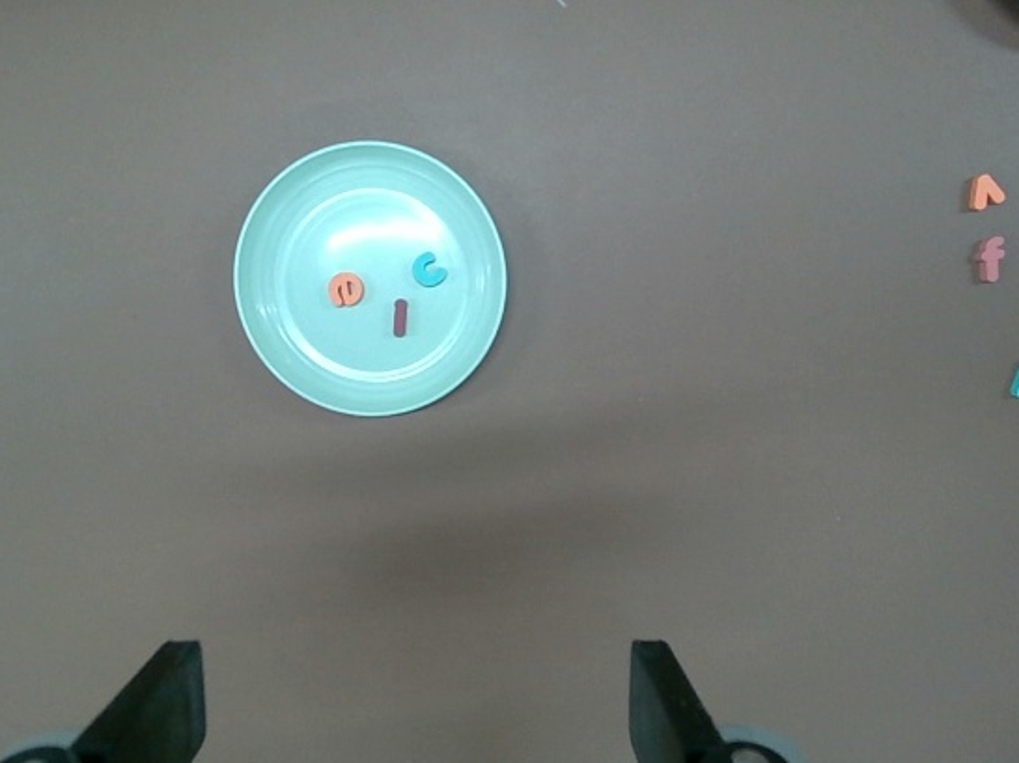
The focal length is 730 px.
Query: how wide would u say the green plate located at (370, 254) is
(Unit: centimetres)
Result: 19.7 cm or so.
